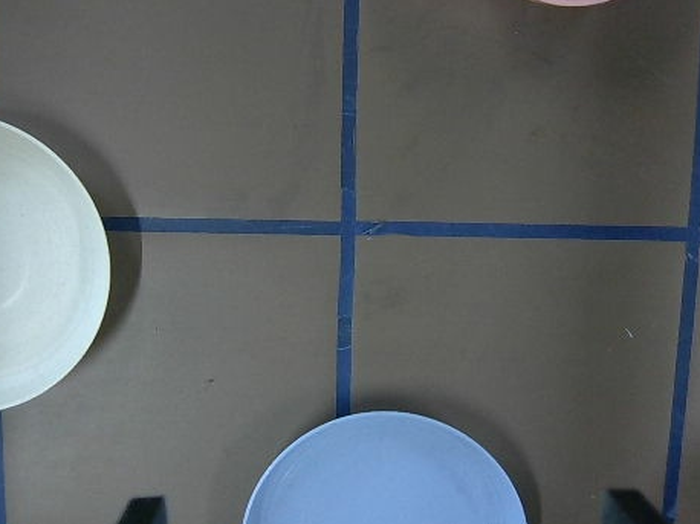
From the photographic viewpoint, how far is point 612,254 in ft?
1.631

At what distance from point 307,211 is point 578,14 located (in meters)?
0.222

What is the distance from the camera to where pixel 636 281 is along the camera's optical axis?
0.500 meters

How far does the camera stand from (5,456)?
0.503 metres

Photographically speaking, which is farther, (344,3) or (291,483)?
(291,483)

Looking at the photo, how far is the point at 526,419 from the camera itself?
20.15 inches

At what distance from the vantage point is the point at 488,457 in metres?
0.492

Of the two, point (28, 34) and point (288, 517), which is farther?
point (288, 517)

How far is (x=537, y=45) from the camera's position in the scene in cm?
47.6

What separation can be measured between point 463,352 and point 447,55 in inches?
8.02

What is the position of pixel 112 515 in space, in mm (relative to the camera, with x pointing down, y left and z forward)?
(184, 172, 512)

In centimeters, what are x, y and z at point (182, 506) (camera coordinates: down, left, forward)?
(17.7, 12.1, 51.3)

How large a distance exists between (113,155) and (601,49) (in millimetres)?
335

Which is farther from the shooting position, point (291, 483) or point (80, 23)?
point (291, 483)

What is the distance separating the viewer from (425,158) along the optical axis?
484 mm

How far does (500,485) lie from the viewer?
0.498 meters

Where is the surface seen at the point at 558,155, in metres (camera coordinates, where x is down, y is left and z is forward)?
(-0.073, -0.141, 0.487)

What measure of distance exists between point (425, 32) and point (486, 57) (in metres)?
0.044

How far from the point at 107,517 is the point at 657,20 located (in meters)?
0.515

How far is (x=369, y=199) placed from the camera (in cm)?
48.7

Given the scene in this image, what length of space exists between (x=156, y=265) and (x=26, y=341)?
10.5 cm
